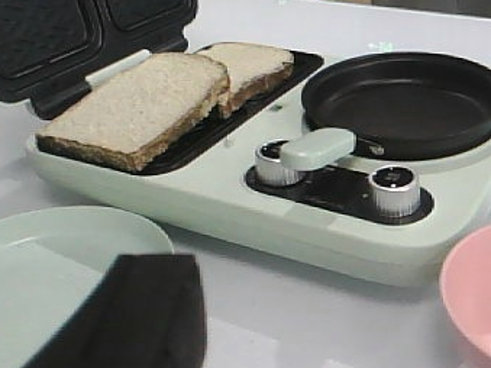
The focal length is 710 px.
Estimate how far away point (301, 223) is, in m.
0.441
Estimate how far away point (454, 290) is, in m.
0.390
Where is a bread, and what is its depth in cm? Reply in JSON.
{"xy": [136, 115], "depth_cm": 54.4}
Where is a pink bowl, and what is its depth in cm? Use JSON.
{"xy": [487, 268], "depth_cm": 41.8}
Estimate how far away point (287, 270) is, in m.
0.490
